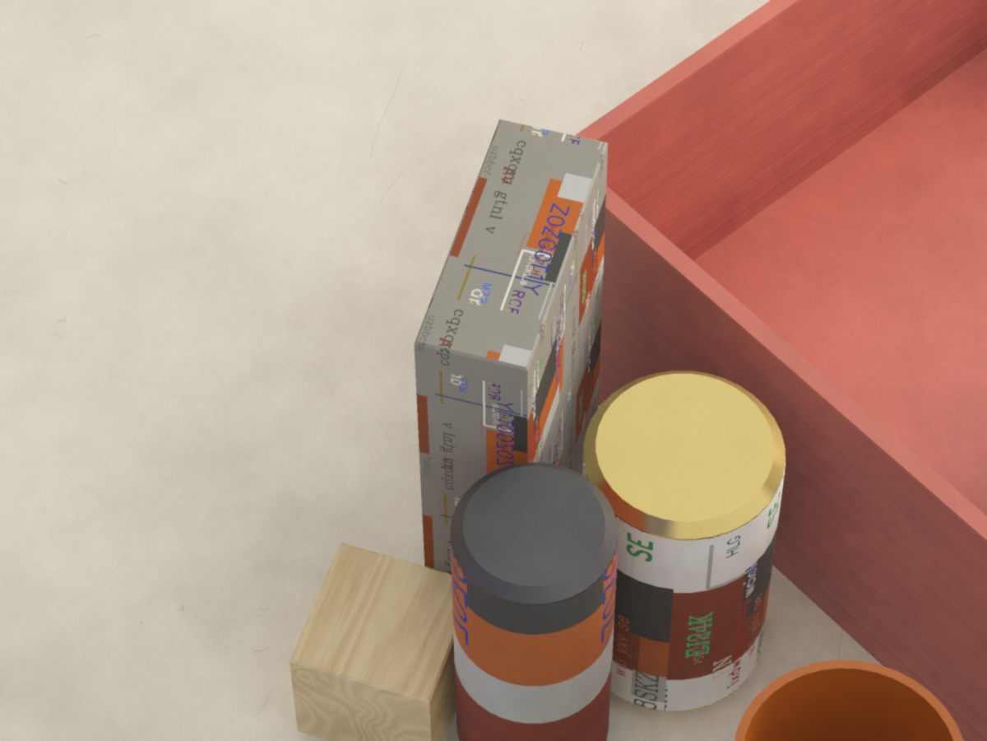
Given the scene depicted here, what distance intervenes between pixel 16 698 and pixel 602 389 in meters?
0.244

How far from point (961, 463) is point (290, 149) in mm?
297

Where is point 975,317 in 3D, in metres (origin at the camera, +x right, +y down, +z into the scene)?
(0.184, -0.020, 1.175)

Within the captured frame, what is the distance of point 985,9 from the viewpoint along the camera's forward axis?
4.031 ft

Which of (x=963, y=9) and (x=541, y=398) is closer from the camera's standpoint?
(x=541, y=398)

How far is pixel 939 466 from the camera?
1.136 meters

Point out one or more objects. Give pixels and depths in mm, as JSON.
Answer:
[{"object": "cube", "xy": [377, 652], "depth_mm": 1038}]

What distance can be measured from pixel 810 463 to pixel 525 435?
12.2 cm

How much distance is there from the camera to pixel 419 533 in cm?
112.4

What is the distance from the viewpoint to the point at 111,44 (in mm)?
1262

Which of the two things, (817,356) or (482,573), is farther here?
(817,356)

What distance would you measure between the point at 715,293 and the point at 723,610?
107 millimetres

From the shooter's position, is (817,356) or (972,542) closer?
(972,542)

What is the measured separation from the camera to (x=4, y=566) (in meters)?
1.117

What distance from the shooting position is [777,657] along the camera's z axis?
1093 mm

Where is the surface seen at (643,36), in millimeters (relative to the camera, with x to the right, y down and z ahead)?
(62, -137, 1262)

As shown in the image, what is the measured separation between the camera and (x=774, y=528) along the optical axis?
1.015 m

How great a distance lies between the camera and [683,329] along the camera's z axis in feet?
3.491
